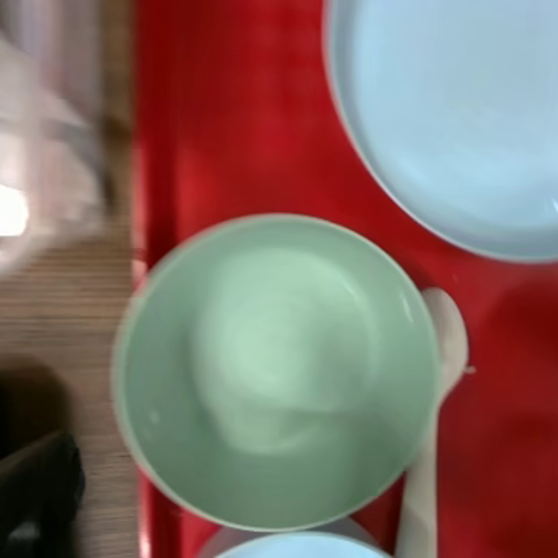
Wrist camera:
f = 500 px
Prompt: In which horizontal direction in the image must the white spoon near (419, 518) be moved to line up with the gripper?
Response: left

Prompt: Would the gripper's fingertips stop short of the white spoon near (419, 518) on a forward move of 50 mm?
Response: yes

